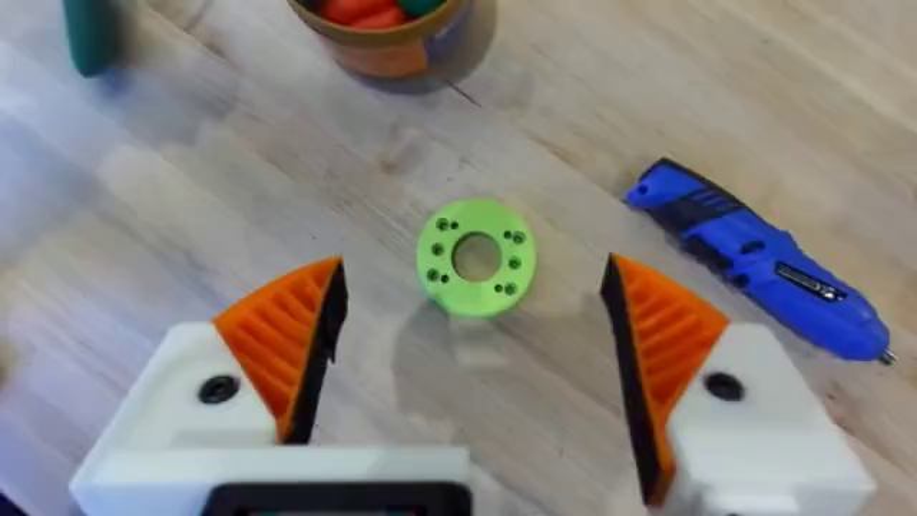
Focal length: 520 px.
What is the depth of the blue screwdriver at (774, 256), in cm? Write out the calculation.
Actual size ≈ 5.3 cm
Opposite edges: (745, 295), (791, 235)
Apparent size = sqrt((791 - 745)^2 + (295 - 235)^2) = 76 px
Depth = focal length * actual size / apparent size = 520 * 5.3 / 76 = 36.3 cm
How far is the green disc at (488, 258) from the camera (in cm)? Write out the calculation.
Actual size ≈ 8.7 cm
Opposite edges: (417, 258), (535, 258)
Apparent size = 535 - 417 = 118 px
Depth = focal length * actual size / apparent size = 520 * 8.7 / 118 = 38.3 cm
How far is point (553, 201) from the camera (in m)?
0.413
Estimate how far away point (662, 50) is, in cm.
43.0
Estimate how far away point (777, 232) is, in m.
0.372
